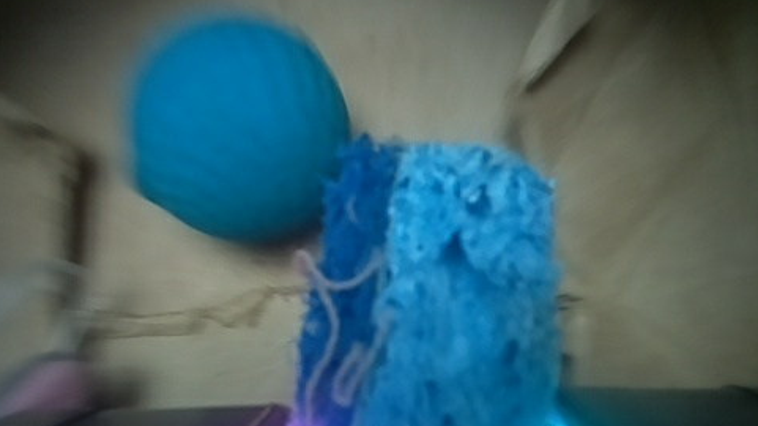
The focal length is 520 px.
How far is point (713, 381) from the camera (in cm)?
11.3
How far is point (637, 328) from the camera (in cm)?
11.4
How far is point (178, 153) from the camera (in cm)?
9.0
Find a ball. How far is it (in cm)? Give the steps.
Pixel: (238, 130)
Endpoints: (197, 230), (273, 22)
Size in pixels = sqrt((273 - 197)^2 + (230 - 22)^2) = 221 px
True size: about 4.1 cm
Distance from the camera = focal length * true size / size in pixels = 520 * 4.1 / 221 = 9.6 cm
